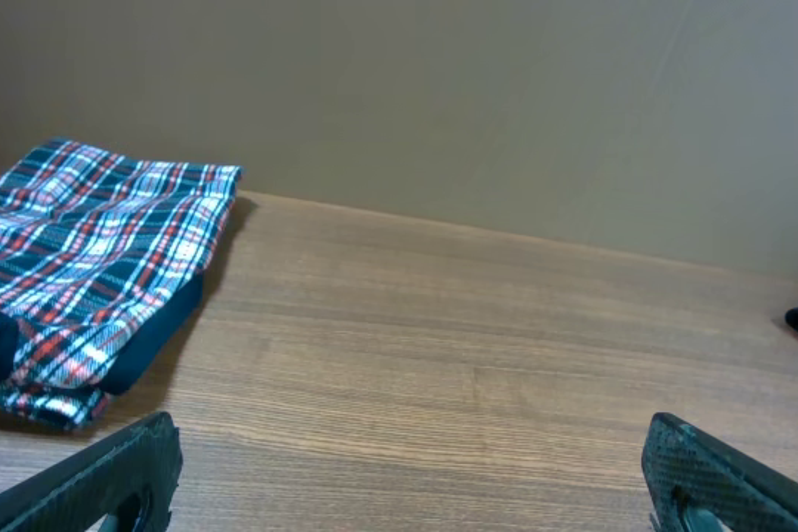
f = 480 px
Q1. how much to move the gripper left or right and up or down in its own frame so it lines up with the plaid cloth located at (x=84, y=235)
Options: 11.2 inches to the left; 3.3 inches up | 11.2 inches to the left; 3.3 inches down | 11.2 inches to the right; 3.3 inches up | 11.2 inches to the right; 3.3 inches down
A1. 11.2 inches to the left; 3.3 inches down

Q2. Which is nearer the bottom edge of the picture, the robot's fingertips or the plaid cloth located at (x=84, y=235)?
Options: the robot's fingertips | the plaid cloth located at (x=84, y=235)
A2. the robot's fingertips

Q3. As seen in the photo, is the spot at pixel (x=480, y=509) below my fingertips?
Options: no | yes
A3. yes

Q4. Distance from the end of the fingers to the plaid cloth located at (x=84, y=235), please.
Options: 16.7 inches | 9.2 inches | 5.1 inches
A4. 16.7 inches

